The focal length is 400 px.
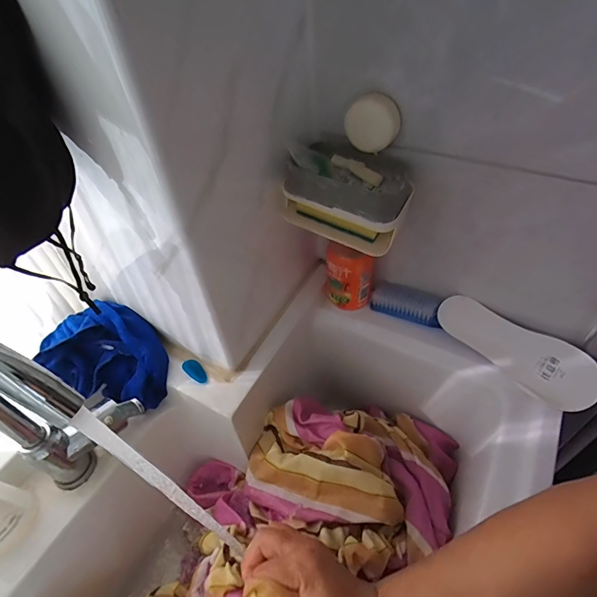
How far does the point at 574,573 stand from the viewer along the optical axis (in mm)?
283

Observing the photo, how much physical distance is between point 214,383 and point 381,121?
0.350 meters

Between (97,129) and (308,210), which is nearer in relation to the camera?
(97,129)

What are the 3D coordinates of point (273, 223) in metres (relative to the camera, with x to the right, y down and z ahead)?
(-0.031, -0.094, 0.503)

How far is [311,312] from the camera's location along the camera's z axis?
587 millimetres

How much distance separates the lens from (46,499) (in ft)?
1.485

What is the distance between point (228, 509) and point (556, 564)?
0.322 meters

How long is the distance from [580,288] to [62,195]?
1.700ft

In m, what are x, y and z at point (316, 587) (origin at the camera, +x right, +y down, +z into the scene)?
(0.013, 0.216, 0.301)

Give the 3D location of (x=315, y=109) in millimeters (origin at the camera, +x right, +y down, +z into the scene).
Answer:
(20, -221, 471)

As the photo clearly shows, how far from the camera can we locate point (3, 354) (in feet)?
0.755

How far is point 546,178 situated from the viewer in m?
0.380

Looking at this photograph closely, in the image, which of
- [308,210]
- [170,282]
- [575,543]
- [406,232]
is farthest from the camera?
[406,232]

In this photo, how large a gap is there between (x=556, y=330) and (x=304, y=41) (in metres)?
0.442

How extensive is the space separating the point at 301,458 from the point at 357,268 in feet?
0.787

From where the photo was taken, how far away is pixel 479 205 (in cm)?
42.8

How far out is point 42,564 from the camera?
426mm

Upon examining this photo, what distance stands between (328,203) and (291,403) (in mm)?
254

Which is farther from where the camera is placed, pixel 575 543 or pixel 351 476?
pixel 351 476

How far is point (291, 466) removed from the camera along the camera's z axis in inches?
17.89

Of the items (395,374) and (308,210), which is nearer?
(308,210)

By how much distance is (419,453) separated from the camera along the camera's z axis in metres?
0.504

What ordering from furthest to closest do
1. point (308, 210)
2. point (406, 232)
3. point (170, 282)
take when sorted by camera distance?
point (406, 232), point (308, 210), point (170, 282)
